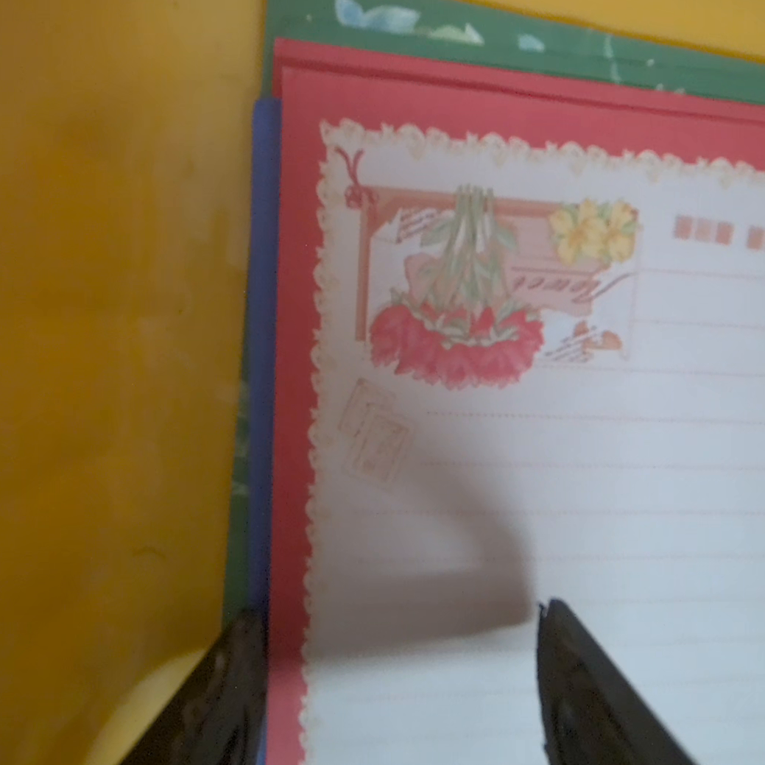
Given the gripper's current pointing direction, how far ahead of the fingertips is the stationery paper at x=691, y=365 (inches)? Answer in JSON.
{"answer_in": 0.8}
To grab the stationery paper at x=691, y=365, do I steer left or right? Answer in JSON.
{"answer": "right"}
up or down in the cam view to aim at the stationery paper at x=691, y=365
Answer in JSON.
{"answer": "up"}
